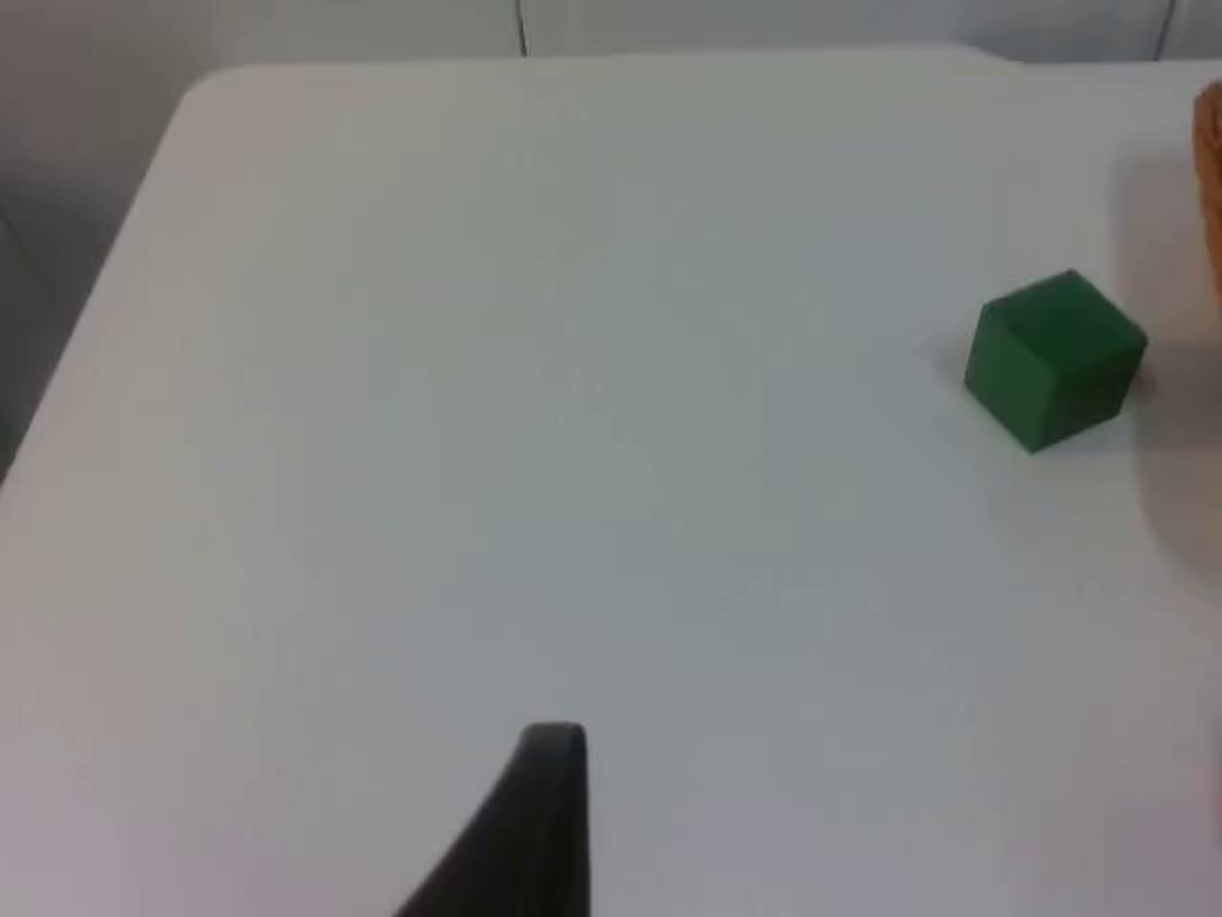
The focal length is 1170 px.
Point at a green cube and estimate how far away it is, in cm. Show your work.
Pixel: (1054, 358)
Endpoints: (995, 300), (1110, 415)
Span in the image = √((1110 − 995)² + (415 − 300)²) = 163 px
Real span ≈ 7.3 cm
Depth = focal length × real span / span in the image = 1170 × 7.3 / 163 = 52.4 cm
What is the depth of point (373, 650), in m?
0.466
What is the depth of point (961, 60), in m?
0.720
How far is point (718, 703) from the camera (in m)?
0.445
